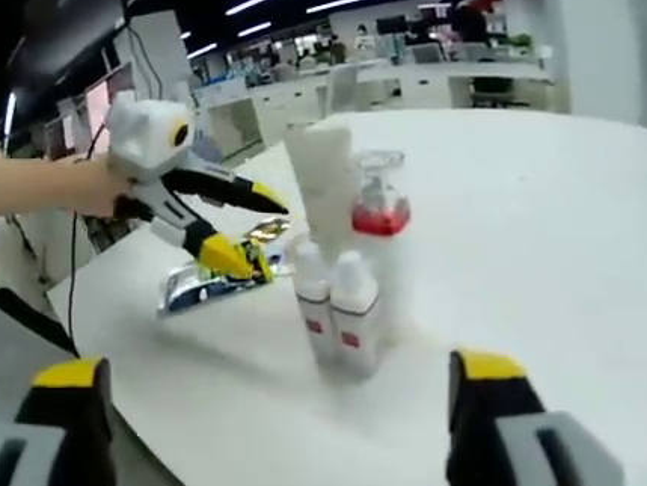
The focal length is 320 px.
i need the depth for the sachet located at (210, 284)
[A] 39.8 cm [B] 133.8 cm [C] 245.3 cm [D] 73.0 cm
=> A
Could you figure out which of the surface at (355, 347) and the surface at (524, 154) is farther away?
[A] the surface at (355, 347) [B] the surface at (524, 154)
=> B
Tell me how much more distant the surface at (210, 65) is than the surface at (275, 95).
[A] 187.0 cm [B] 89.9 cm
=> A
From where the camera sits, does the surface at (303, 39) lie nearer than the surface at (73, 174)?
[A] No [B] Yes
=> A
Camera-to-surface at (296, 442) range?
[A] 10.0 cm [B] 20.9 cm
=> B
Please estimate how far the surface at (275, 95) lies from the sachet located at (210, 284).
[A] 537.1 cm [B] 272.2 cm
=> B
